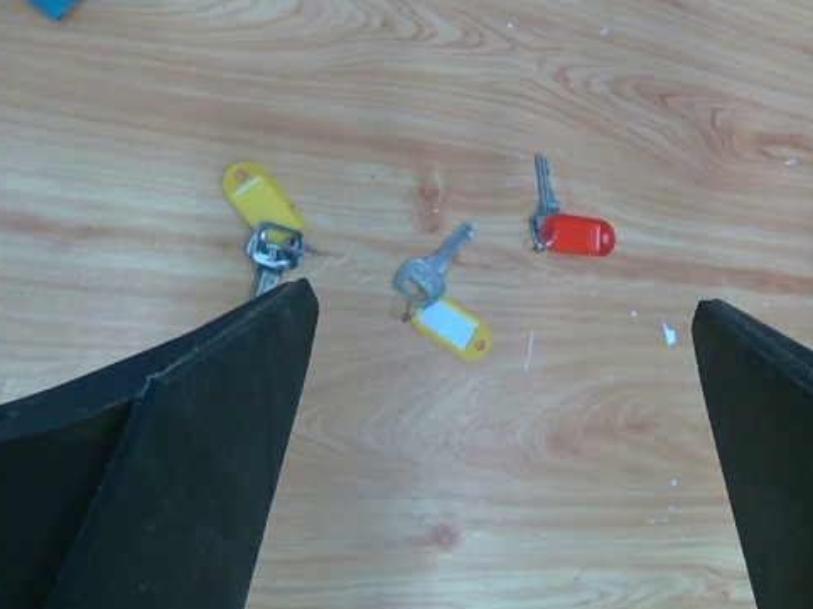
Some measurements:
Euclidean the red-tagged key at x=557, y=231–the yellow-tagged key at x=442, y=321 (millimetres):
83
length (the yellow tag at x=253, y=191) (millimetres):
37
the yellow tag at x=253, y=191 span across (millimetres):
22
